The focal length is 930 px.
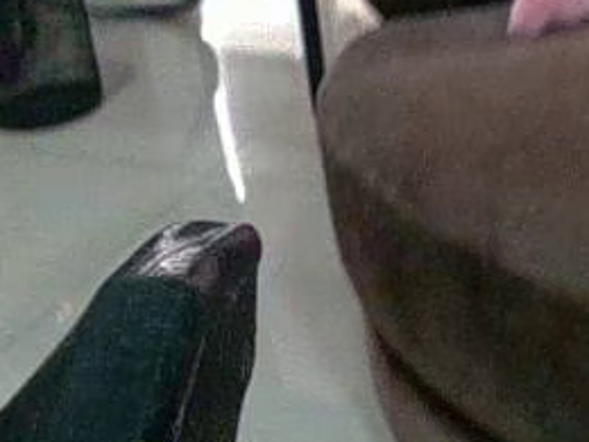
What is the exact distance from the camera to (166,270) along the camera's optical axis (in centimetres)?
8.2

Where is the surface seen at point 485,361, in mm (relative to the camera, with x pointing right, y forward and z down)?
(114, 541, 83)

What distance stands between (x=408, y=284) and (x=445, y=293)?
0.127ft

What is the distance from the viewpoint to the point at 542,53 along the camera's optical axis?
573 mm

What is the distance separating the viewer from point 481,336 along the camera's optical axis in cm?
53.1

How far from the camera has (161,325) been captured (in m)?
0.073

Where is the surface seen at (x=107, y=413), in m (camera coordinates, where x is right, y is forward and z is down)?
(-0.013, 0.066, 0.013)

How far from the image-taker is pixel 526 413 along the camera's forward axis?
1.752 feet

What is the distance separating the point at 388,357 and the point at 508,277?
0.793 feet

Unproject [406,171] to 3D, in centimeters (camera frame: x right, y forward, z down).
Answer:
(6.8, 55.1, -3.0)

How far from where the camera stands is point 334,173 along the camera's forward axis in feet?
2.108

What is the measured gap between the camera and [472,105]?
0.553m

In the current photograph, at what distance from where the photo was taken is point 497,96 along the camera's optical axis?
21.69 inches

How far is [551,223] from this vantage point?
471 mm
